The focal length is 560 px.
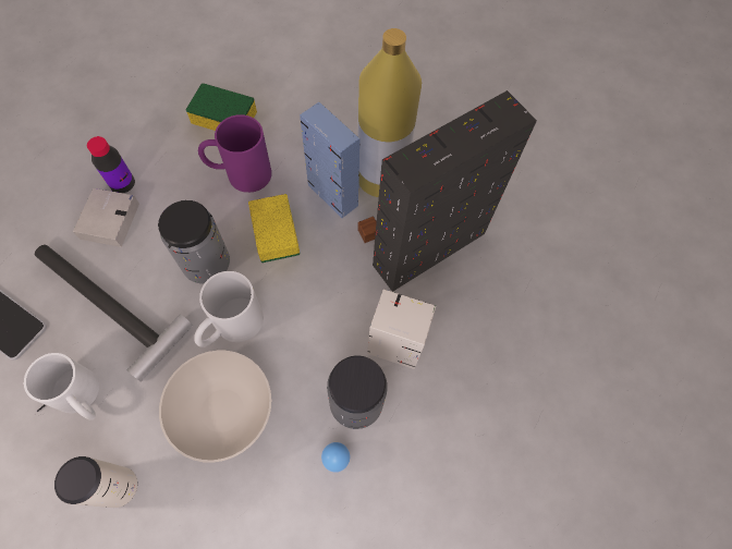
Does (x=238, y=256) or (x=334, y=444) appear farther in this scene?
(x=238, y=256)

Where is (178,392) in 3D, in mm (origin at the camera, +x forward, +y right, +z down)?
(804, -270, 169)

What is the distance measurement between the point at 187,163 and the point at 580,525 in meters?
0.85

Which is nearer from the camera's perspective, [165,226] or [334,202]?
[165,226]

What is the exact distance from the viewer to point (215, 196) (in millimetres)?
971

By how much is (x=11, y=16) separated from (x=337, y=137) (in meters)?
0.82

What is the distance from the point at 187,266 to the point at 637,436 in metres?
0.71

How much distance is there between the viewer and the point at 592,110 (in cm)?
107.2

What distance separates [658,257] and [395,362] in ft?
1.58

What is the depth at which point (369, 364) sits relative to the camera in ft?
2.40

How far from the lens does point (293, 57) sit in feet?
3.63

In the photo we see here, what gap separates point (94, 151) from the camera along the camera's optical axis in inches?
34.31

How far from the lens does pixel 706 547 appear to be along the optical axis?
0.77 m

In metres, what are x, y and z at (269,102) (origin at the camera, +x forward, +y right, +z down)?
(1.058, -0.182, -0.323)

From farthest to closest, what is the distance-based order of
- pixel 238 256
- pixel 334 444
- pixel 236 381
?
1. pixel 238 256
2. pixel 236 381
3. pixel 334 444

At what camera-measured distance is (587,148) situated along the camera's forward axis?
3.395 ft

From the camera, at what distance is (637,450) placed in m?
0.81
